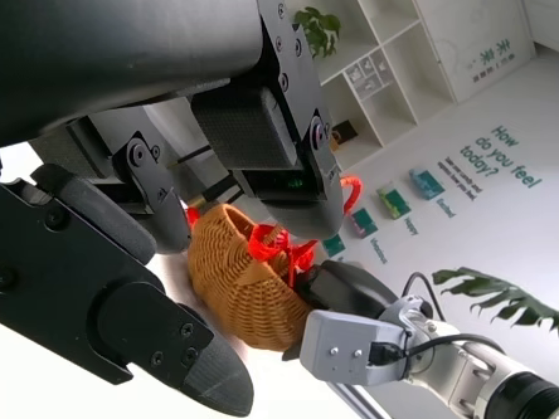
estimated depth of the spot at (472, 180) (meters): 3.45
estimated depth of the spot at (385, 102) (meters): 4.17
estimated depth of the spot at (534, 55) (meters): 3.87
estimated depth of the spot at (406, 55) (meters): 3.92
